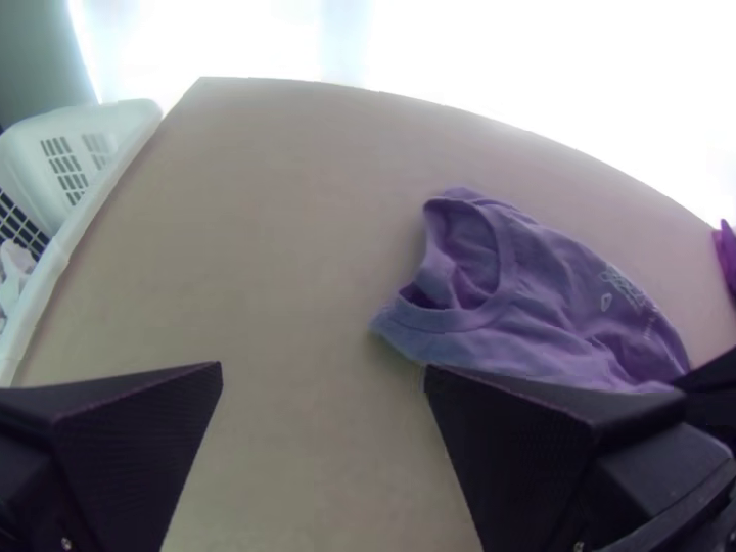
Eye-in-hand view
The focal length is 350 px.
How far does the camera sit from the spot at pixel (208, 352), in m?
0.216

Using depth, how far is the collar at pixel (455, 314) from the spot at pixel (326, 17), in m?
0.514

Is the collar at pixel (455, 314) more remote from the camera than the spot at pixel (562, 258)? Return a boolean.
False

